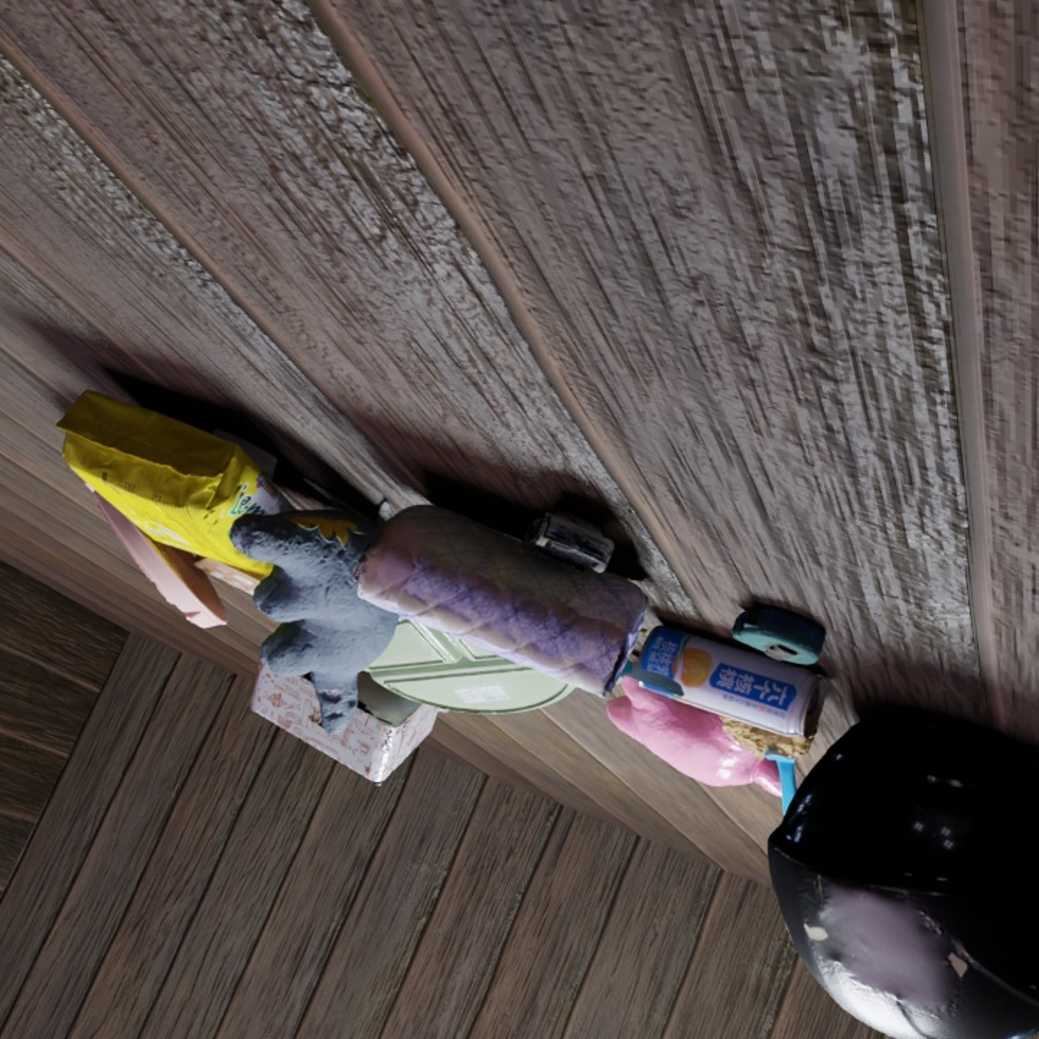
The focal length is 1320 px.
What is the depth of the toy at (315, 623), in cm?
112.5
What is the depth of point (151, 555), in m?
1.278
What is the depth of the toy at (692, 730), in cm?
122.8
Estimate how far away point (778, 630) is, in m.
0.886
